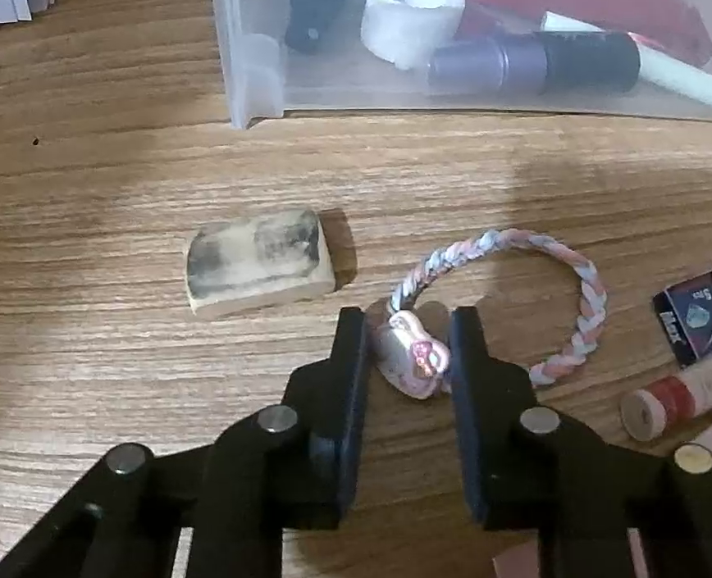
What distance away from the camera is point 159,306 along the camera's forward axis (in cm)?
13.6

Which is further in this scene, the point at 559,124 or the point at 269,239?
the point at 559,124

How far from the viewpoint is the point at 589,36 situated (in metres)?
0.142

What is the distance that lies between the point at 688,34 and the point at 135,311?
0.210 m

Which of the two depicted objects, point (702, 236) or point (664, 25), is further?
point (702, 236)

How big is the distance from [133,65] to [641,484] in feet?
0.714

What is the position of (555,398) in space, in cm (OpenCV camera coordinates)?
(5.4, 3.2, 12.9)

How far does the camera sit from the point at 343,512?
72mm

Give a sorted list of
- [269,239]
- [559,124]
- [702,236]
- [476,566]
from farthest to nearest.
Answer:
[559,124]
[702,236]
[269,239]
[476,566]

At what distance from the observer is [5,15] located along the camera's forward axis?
0.185m

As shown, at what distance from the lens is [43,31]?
192mm

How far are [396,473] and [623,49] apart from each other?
6.24 inches

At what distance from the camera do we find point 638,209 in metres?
0.160

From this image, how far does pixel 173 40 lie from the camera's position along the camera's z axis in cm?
18.9

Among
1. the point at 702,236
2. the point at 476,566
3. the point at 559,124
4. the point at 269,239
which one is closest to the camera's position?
the point at 476,566

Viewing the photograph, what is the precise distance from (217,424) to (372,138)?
0.350 ft

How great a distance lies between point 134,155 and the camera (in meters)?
0.160

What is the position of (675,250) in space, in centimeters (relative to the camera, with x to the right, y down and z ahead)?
(11.3, -1.0, 15.3)

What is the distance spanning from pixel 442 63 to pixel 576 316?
0.093 m

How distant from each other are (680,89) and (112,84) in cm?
23.8

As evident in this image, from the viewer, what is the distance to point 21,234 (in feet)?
0.469

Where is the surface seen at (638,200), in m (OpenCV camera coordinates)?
(0.104, -0.030, 0.163)

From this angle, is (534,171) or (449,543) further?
(534,171)
